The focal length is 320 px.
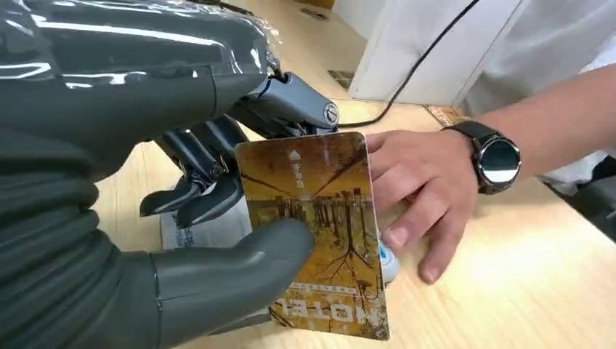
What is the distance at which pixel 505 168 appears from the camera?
277 millimetres

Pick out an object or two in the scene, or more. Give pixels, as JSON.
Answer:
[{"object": "golden hotel card", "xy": [320, 233]}]
